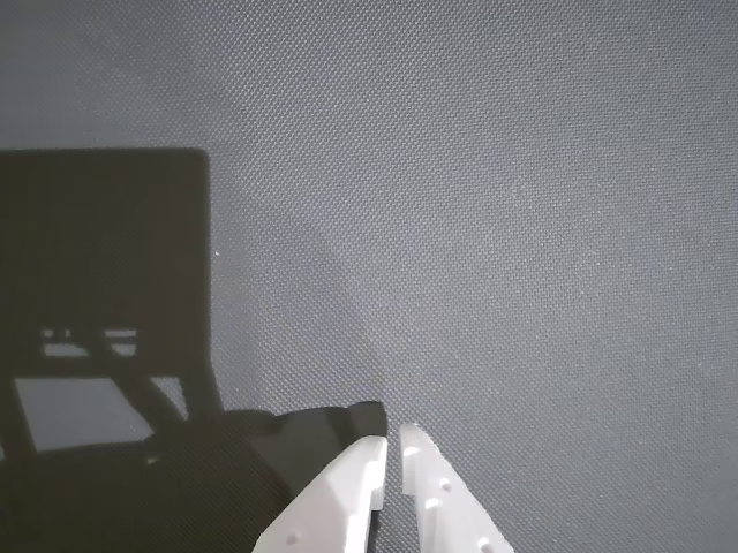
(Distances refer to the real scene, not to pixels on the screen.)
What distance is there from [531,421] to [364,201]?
0.272 ft

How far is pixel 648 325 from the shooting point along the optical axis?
121 mm

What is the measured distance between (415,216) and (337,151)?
0.03m

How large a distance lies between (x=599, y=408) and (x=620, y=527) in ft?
0.12

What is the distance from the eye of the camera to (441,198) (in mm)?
120

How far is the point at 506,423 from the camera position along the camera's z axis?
121mm

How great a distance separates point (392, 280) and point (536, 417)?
0.06m

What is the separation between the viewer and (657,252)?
12.1cm

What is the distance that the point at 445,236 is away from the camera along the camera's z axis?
0.395 ft

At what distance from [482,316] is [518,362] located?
1.8cm

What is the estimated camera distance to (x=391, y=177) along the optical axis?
0.393ft

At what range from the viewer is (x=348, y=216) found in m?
0.12

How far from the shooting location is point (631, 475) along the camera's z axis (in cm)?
12.2

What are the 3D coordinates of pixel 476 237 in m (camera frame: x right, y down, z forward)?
(0.042, -0.020, 0.121)

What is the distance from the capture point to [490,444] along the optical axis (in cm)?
12.0

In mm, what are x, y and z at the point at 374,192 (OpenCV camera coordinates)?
(11, -33, 120)

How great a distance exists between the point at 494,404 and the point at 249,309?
3.10 inches

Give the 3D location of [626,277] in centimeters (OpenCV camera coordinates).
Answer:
(8.8, -0.8, 12.1)
